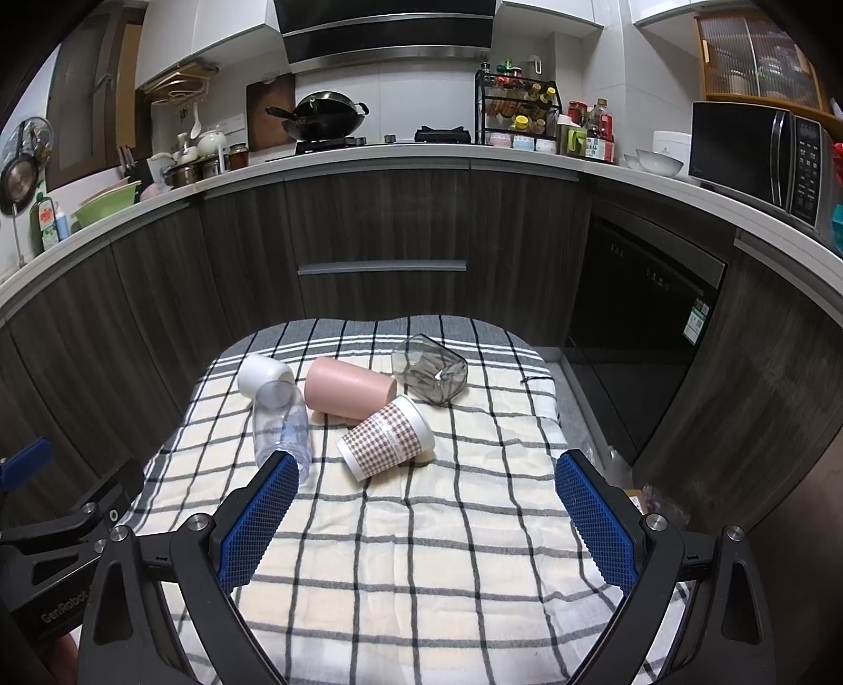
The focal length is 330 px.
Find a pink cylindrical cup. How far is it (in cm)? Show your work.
Position in the image: (337, 389)
Endpoints: (342, 416), (357, 365)
Size in the image = sqrt((357 - 342)^2 + (416 - 365)^2) = 53 px
Real size ≈ 6.7 cm
Depth = focal length * real size / size in the image = 330 * 6.7 / 53 = 41.7 cm
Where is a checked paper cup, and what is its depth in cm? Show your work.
Position in the image: (396, 433)
Endpoints: (347, 464), (423, 417)
Size in the image = sqrt((423 - 347)^2 + (464 - 417)^2) = 89 px
Real size ≈ 9.4 cm
Depth = focal length * real size / size in the image = 330 * 9.4 / 89 = 34.9 cm
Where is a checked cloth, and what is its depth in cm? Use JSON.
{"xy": [449, 567], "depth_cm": 26.3}
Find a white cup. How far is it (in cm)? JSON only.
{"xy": [258, 369], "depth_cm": 40.7}
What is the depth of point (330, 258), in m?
1.047
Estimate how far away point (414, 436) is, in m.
0.337
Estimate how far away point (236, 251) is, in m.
1.009
